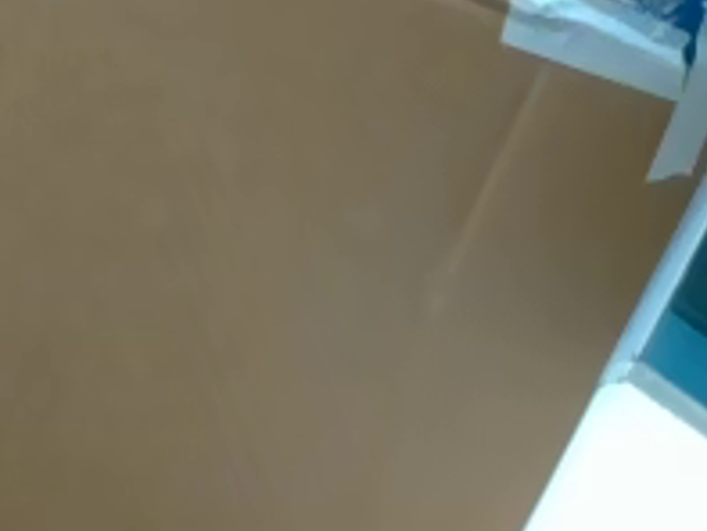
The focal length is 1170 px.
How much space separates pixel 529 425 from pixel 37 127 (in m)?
0.460

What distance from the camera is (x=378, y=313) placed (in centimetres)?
70.5

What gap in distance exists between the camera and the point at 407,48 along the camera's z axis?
614 mm

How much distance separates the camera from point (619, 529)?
0.906 m

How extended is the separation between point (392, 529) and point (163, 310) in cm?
29.1

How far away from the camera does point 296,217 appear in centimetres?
63.1

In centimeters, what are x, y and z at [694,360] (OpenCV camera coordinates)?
(26.6, 7.6, 88.6)

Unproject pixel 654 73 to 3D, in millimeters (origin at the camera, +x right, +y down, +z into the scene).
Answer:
(197, -127, 745)

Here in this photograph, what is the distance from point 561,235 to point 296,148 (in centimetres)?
23.5

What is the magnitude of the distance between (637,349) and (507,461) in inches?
5.42

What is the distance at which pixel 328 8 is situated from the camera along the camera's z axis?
574 mm

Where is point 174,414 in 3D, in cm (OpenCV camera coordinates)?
(-8.9, 7.8, 65.2)

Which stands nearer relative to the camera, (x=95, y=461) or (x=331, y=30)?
(x=331, y=30)

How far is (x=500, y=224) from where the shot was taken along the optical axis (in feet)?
2.394

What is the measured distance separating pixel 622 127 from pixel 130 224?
0.336 m

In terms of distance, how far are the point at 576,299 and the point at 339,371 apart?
20.0cm

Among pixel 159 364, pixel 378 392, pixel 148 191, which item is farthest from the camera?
pixel 378 392

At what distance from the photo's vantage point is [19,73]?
0.508 metres

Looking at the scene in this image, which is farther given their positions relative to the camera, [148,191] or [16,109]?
[148,191]

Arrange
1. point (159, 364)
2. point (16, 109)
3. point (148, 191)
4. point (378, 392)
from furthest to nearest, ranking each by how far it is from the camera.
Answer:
point (378, 392) > point (159, 364) > point (148, 191) > point (16, 109)

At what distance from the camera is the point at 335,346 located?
0.697 meters

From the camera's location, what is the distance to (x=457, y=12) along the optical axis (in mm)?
621

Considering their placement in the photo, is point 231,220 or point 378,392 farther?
point 378,392
